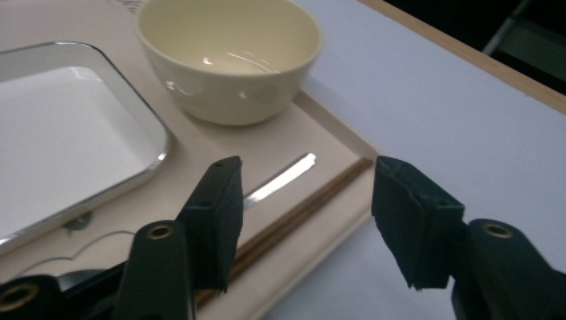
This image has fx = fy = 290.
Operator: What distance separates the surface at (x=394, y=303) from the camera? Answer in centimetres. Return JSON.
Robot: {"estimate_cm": 16.1}
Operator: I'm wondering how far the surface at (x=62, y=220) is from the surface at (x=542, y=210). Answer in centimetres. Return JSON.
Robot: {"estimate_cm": 32.7}
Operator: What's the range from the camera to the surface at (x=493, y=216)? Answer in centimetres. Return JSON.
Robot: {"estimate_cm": 21.0}
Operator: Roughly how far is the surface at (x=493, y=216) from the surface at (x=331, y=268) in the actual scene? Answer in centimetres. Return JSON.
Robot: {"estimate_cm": 13.4}
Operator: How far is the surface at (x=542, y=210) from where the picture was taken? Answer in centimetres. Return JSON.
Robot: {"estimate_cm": 22.1}
